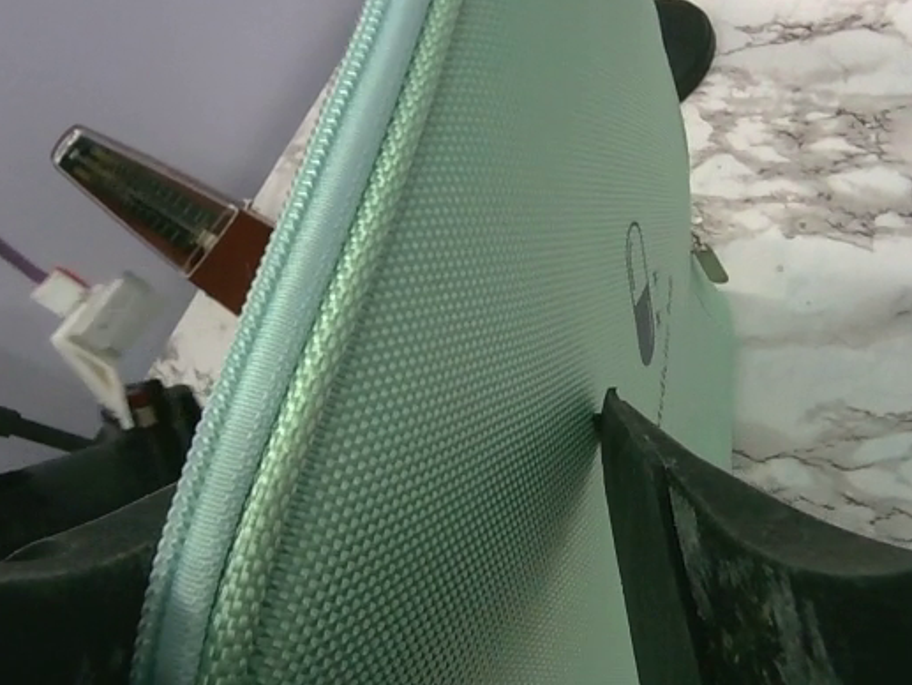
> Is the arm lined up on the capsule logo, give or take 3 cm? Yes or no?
no
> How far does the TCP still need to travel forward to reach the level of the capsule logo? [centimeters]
4.3 cm
